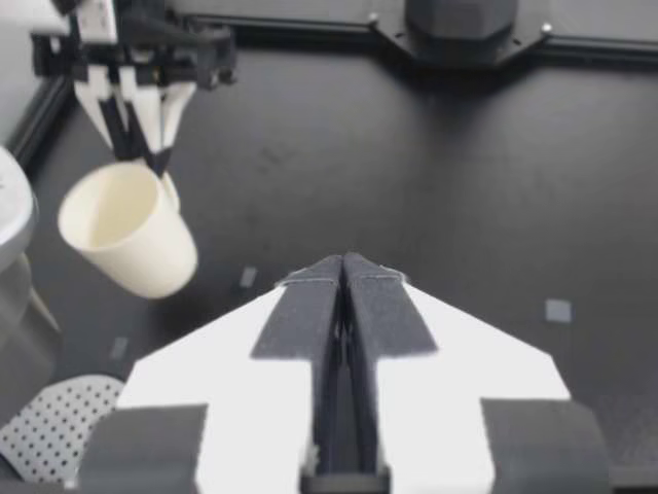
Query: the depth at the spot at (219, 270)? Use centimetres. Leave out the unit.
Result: 54.2
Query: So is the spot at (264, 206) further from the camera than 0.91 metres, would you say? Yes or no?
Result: No
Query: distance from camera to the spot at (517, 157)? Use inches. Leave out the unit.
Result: 23.4
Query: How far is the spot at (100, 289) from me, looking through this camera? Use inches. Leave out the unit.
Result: 21.2
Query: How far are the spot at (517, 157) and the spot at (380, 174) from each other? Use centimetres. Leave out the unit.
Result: 12.5
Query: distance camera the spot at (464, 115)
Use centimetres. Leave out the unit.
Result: 62.7
